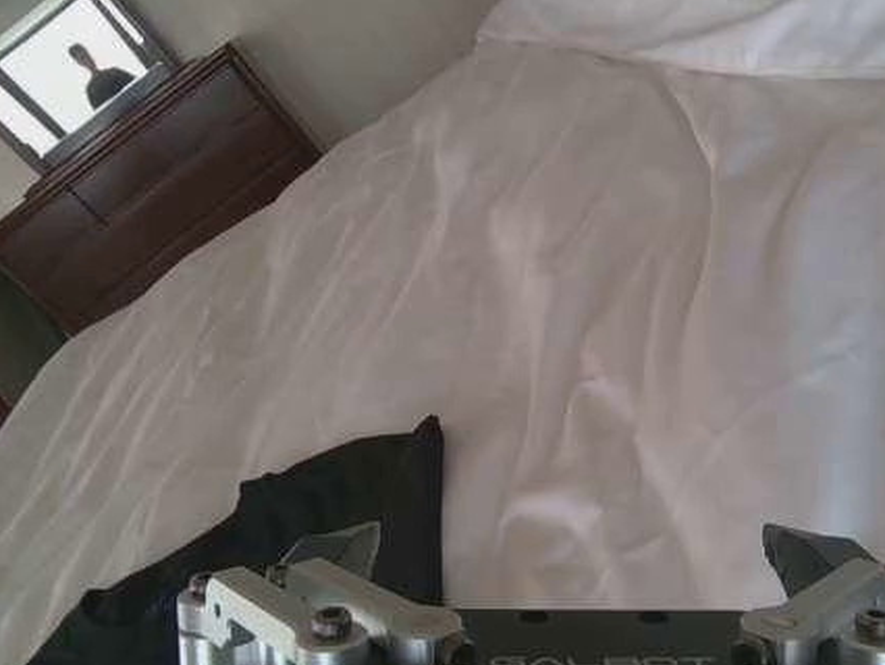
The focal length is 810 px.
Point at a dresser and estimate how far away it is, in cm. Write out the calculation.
Location: (208, 148)
Opposite edges: (25, 292), (274, 97)
Size in the image = sqrt((274 - 25)^2 + (292 - 97)^2) = 316 px
Physical size ≈ 112.5 cm
Distance = focal length * physical size / size in the image = 810 * 112.5 / 316 = 288.4 cm
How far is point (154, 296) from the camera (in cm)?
142.0
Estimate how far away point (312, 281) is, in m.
0.978
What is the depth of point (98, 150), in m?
2.770
